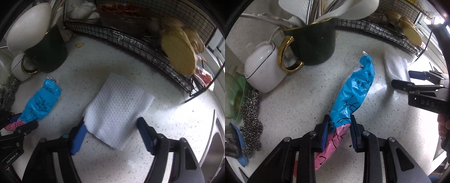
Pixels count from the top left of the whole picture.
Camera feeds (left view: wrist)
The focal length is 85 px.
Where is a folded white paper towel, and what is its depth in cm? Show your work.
Location: (116, 110)
Endpoints: (94, 97), (135, 124)
Size in pixels = sqrt((135 - 94)^2 + (124 - 97)^2) = 49 px
Real size: about 6.9 cm
Depth = focal length * real size / size in pixels = 85 * 6.9 / 49 = 12.0 cm
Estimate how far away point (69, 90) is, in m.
0.132
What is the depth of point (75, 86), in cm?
13.4
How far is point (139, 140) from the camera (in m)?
0.107
